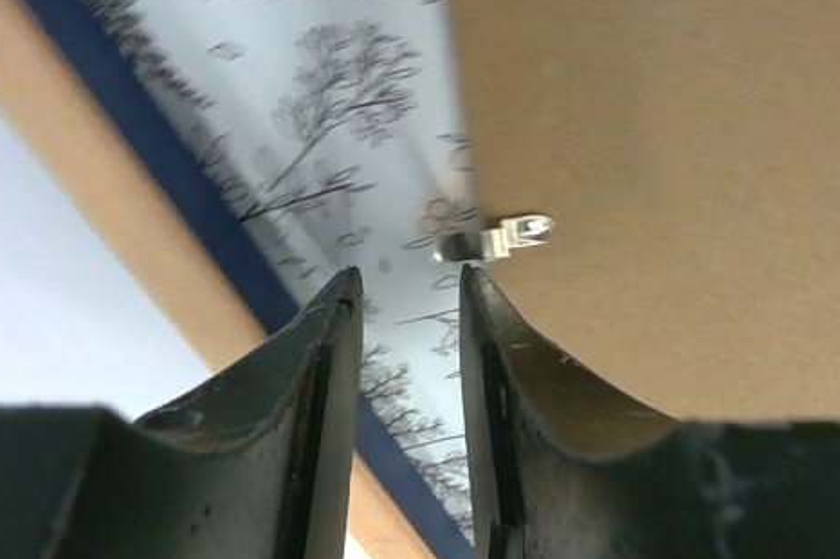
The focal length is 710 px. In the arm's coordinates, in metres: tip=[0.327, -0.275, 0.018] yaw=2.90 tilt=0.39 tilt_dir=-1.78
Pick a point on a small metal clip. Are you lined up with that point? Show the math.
Small metal clip: pixel (529, 229)
Where the gripper would land: (409, 271)
Offset right in the image ≈ 0.025 m
Offset up in the image ≈ 0.011 m
Image right, in the arm's axes = (cos(yaw), sin(yaw)) = (cos(2.90), sin(2.90)) = (-0.971, 0.239)
Image up, in the arm's axes = (-sin(yaw), cos(yaw)) = (-0.239, -0.971)
Move = offset right · image right + offset up · image up = 0.025 · (-0.971, 0.239) + 0.011 · (-0.239, -0.971) = (-0.027, -0.005) m
Target = tip + move = (0.327, -0.275) + (-0.027, -0.005) = (0.300, -0.280) m
Distance to move = √((-0.027)² + (-0.005)²) = 0.027 m
Lined up (within 0.02 m)? 0.027 ≥ 0.02, so no
